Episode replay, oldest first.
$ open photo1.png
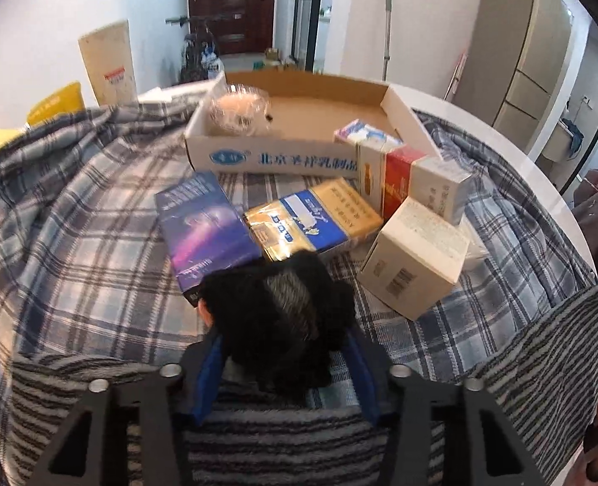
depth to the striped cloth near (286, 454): 7.5 cm.
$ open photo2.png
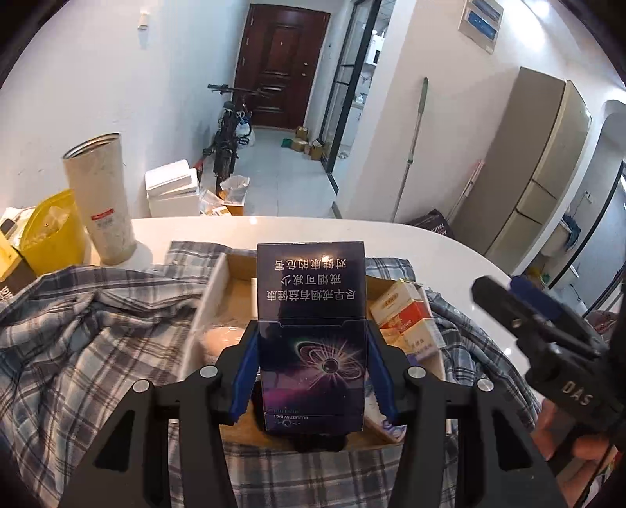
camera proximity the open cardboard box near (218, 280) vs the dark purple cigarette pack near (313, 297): The dark purple cigarette pack.
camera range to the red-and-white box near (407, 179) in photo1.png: 15.7 cm.
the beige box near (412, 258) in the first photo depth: 12.6 cm.
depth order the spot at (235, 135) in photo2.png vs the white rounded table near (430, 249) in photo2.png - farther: The spot at (235, 135) in photo2.png.
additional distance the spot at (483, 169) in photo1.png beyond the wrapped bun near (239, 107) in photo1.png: 3.6 cm.
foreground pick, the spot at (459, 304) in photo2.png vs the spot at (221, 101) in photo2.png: The spot at (459, 304) in photo2.png.
